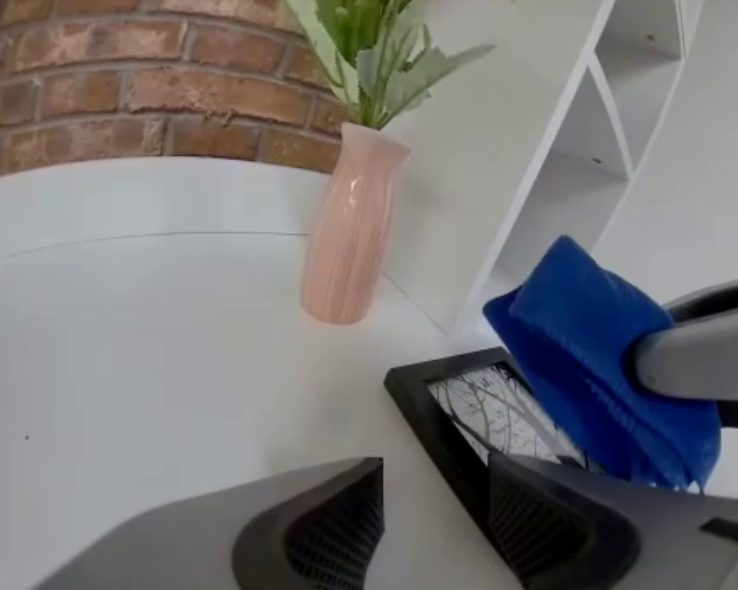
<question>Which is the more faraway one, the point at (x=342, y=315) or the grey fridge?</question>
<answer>I can't find the grey fridge in this picture.</answer>
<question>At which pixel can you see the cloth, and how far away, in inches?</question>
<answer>(x=602, y=368), 2.7 in</answer>
